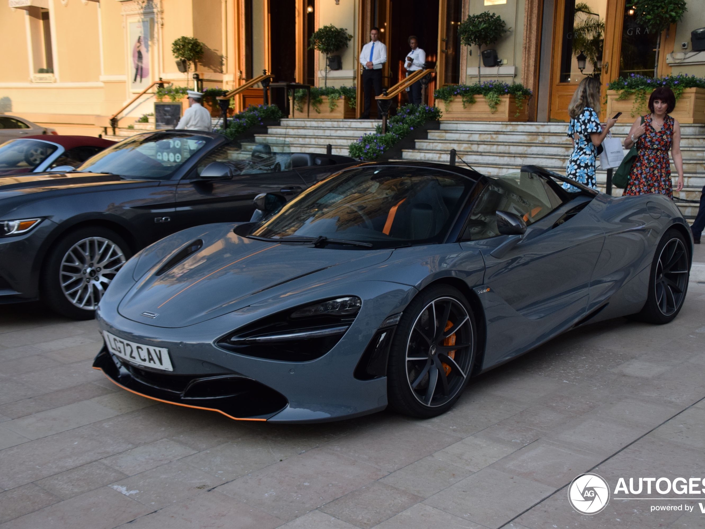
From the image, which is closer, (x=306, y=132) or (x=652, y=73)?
(x=652, y=73)

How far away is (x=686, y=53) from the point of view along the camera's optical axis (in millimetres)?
11815

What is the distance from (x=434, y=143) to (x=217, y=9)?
9800mm

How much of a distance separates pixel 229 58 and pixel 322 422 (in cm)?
1783

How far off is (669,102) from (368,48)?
9666 mm

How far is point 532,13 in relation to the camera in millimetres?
13852

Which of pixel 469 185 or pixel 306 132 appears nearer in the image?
pixel 469 185

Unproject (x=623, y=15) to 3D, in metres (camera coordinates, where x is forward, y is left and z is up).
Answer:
(12.57, -4.82, 4.44)

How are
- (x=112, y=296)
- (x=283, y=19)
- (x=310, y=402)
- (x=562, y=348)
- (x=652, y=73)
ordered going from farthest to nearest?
(x=283, y=19) → (x=652, y=73) → (x=562, y=348) → (x=112, y=296) → (x=310, y=402)

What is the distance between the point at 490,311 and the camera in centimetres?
381

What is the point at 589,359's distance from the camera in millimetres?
4613

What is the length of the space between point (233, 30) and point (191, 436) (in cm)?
1770

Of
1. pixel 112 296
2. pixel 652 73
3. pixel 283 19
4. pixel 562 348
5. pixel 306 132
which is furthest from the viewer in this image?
pixel 283 19

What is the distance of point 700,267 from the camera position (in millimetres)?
6872

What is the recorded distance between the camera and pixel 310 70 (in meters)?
18.5

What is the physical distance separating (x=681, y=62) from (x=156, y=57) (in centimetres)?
1408

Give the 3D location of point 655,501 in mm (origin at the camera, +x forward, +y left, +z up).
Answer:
(2798, -1203, -942)

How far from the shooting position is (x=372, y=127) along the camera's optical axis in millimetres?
14464

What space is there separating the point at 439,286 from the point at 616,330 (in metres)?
2.37

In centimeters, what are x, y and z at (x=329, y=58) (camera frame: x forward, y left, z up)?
(1722, 55, 498)

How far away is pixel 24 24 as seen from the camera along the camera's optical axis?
2566cm

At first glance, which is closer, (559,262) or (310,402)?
(310,402)

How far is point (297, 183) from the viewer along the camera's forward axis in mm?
6892
